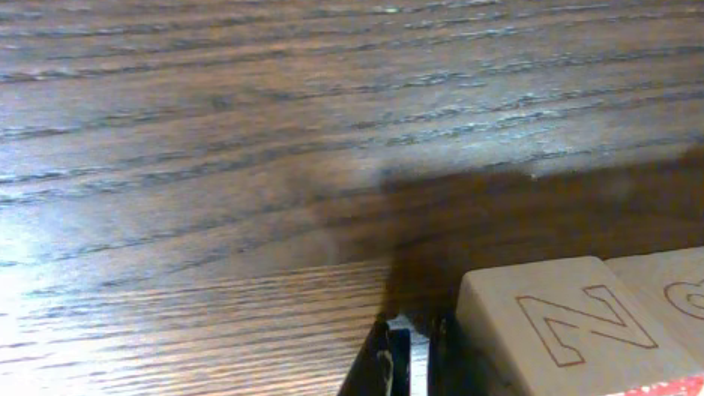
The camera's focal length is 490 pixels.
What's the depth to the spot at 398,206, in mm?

82 millimeters or so.

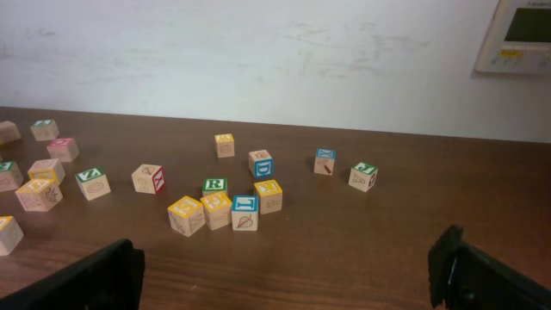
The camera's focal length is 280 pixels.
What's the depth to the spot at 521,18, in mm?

495 millimeters or so.

